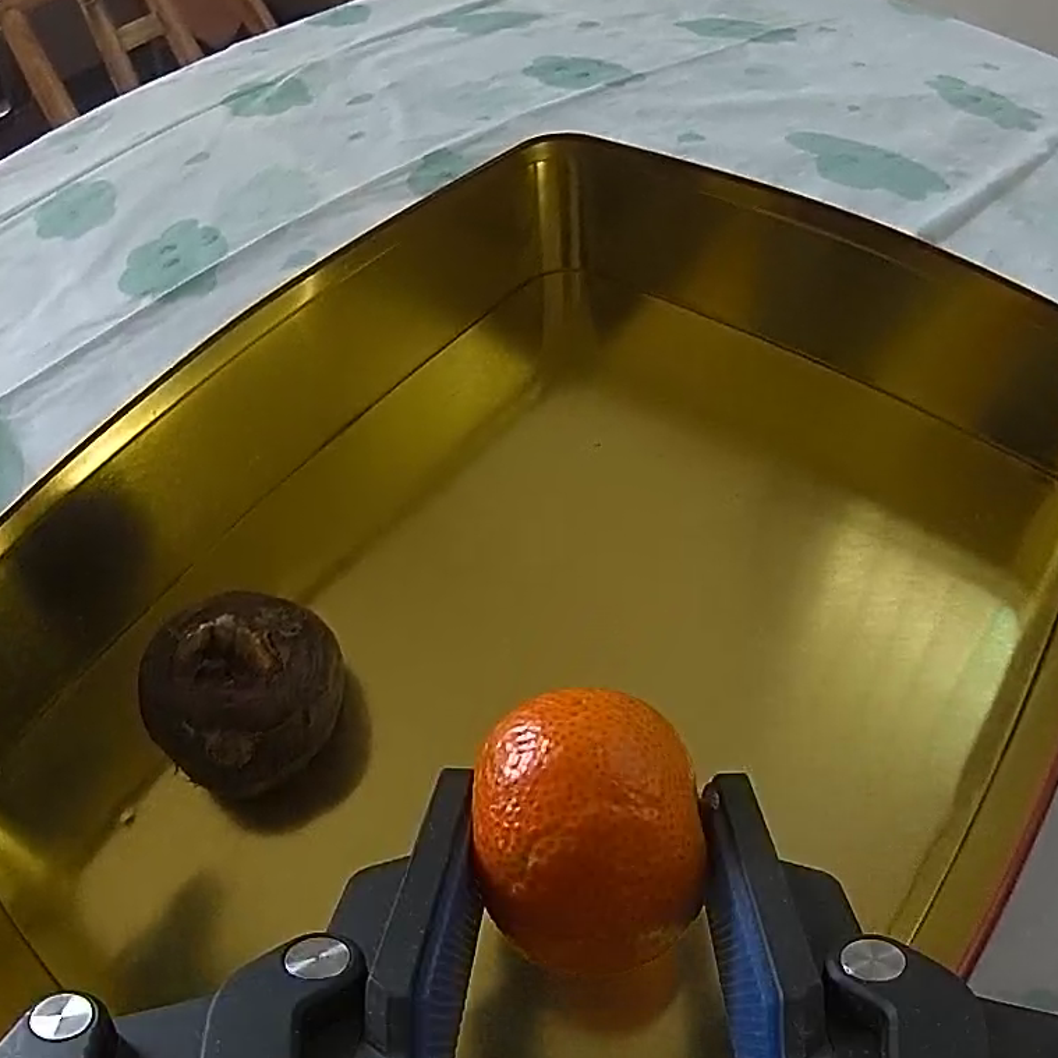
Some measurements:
Looking at the mandarin, how wide is it? (Unit: millimeters) Use a full sentence. To fit around the mandarin, the fingers should spread 28 millimeters.
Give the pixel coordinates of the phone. I don't see the phone anywhere in the frame.
